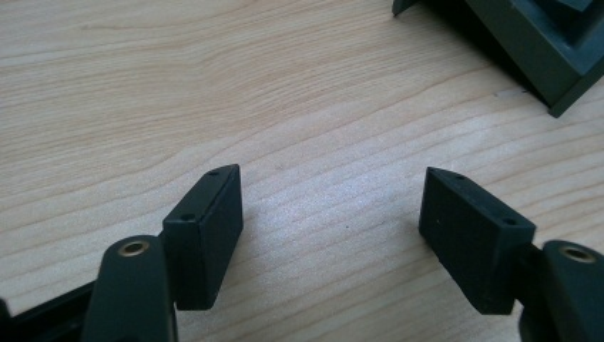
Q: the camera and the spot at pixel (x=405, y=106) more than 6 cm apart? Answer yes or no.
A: yes
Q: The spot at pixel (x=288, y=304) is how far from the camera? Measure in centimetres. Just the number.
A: 9.9
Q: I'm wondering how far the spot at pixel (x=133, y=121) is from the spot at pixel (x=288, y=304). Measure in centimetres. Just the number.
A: 9.9
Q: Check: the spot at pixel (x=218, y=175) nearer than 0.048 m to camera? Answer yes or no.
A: no
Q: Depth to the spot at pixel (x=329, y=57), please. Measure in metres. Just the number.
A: 0.152
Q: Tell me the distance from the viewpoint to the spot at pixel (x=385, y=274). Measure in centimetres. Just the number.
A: 10.4
